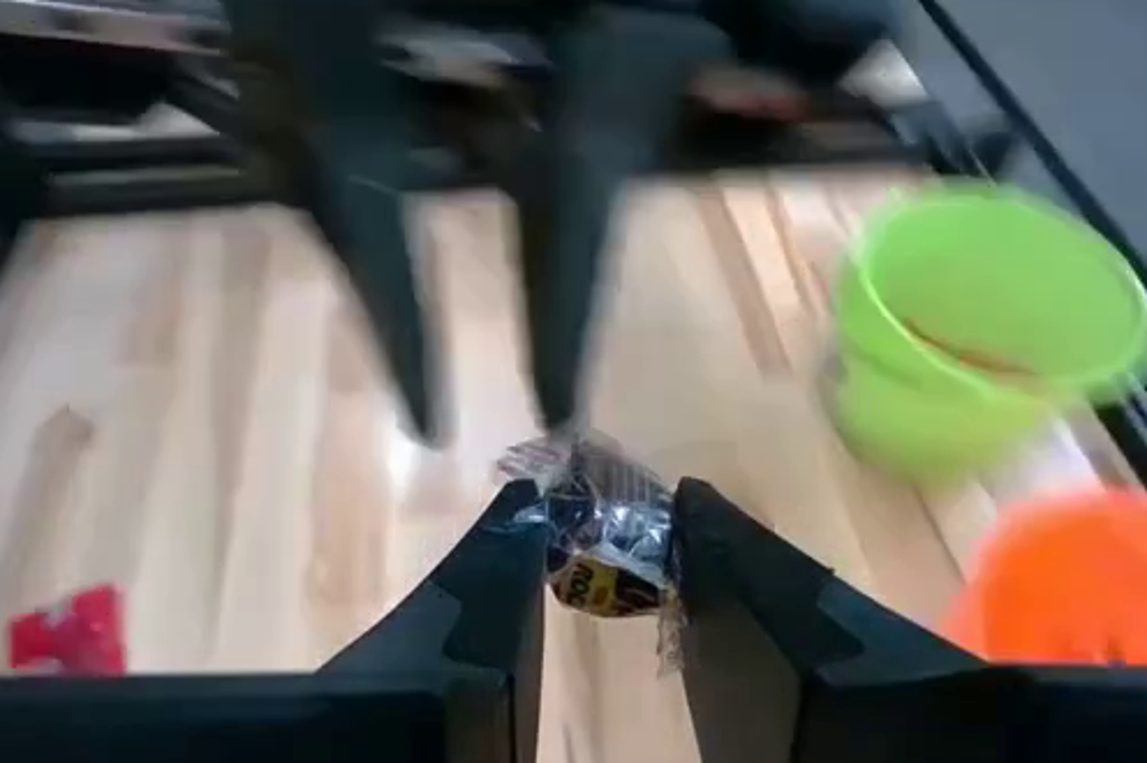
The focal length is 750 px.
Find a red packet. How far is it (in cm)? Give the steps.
Pixel: (68, 639)
Opposite edges: (10, 630), (121, 630)
Apparent size = 121 - 10 = 111 px
Real size ~ 5.7 cm
Depth = focal length * real size / apparent size = 750 * 5.7 / 111 = 38.5 cm
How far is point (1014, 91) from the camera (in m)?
2.28
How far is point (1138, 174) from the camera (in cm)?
204.4
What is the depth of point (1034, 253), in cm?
42.5
